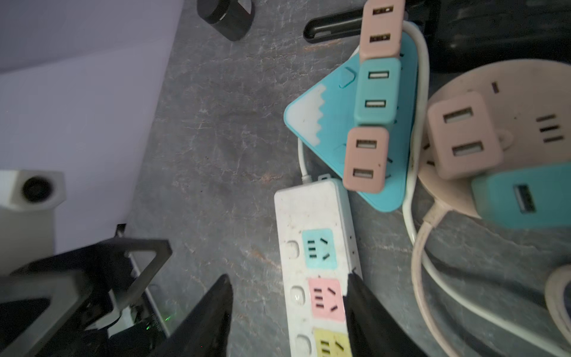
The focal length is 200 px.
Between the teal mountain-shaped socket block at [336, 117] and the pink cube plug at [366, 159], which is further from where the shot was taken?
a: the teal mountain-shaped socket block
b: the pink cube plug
a
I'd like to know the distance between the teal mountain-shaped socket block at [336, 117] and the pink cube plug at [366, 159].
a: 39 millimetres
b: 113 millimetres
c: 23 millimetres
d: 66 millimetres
d
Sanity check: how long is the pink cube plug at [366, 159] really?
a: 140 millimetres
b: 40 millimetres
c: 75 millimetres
b
